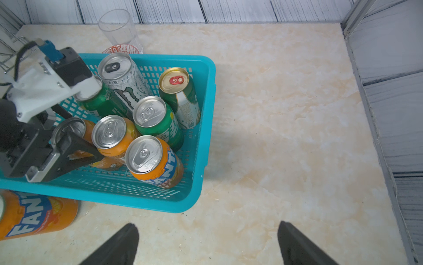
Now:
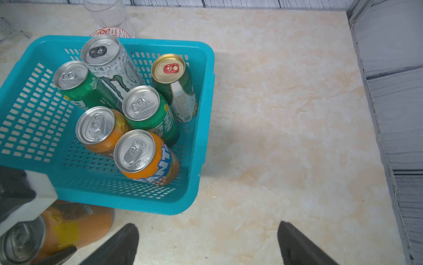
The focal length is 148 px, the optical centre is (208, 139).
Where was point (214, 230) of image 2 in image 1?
[217, 231]
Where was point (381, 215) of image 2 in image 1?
[381, 216]
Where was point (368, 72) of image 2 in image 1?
[364, 79]
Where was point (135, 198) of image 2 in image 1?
[143, 198]
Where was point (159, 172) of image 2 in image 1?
[166, 174]
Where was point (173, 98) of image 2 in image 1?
[178, 107]
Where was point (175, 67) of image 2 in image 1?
[180, 79]
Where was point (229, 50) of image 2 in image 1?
[230, 61]
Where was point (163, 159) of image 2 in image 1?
[169, 162]
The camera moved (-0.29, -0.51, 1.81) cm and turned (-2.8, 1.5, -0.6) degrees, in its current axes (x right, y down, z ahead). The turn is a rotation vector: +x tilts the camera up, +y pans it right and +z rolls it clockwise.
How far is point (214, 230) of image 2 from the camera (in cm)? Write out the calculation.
Match in image 1: (217, 231)
Lens distortion: small, but non-square pixels can throw off triangulation
Estimated depth ~ 25.8 cm
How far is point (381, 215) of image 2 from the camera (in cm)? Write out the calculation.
Match in image 1: (381, 216)
Lens distortion: small, but non-square pixels can throw off triangulation
Estimated depth ~ 25.0 cm
